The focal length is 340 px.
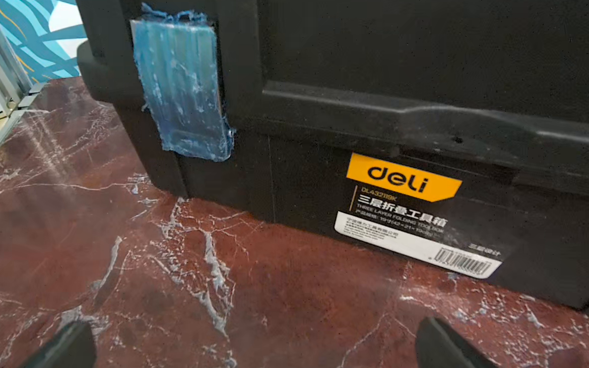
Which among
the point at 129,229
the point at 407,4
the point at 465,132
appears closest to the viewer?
the point at 407,4

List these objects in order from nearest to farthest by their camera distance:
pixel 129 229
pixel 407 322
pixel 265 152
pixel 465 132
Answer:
pixel 465 132 < pixel 265 152 < pixel 407 322 < pixel 129 229

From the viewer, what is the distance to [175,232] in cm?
23.8

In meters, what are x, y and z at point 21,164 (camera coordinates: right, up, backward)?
(-0.250, 0.016, -0.281)

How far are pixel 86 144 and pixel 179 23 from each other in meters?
0.218

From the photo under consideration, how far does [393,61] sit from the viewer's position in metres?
0.133

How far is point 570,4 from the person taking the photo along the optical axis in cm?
10.8

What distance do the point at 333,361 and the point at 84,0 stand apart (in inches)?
8.40

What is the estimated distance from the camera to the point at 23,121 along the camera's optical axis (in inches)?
12.70

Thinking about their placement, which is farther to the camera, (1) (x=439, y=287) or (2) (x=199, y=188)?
(2) (x=199, y=188)

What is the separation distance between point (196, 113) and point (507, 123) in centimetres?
13.2

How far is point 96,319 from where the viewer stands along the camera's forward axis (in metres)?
0.199

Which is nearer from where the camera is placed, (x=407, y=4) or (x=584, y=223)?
(x=407, y=4)

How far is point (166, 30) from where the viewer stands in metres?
0.142

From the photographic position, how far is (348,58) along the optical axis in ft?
0.447

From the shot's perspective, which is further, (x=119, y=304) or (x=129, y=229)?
(x=129, y=229)

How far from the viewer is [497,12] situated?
11.3 centimetres

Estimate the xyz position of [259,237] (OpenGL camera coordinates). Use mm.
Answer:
(-26, -33, -237)

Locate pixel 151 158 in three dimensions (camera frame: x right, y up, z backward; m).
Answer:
(-0.101, 0.017, -0.227)

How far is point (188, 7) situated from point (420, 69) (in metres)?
0.102

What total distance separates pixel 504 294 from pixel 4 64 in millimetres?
533

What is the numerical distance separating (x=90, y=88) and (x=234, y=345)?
0.159 m

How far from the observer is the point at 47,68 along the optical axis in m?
0.396
